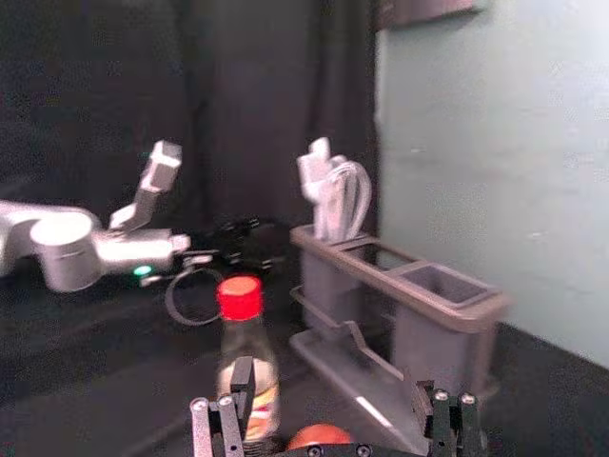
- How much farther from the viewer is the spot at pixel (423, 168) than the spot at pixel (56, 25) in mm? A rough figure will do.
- roughly 253 millimeters
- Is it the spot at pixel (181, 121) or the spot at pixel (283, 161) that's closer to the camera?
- the spot at pixel (181, 121)
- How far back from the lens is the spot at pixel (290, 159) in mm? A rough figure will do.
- roughly 1004 millimeters
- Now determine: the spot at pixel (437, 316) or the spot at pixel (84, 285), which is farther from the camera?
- the spot at pixel (84, 285)
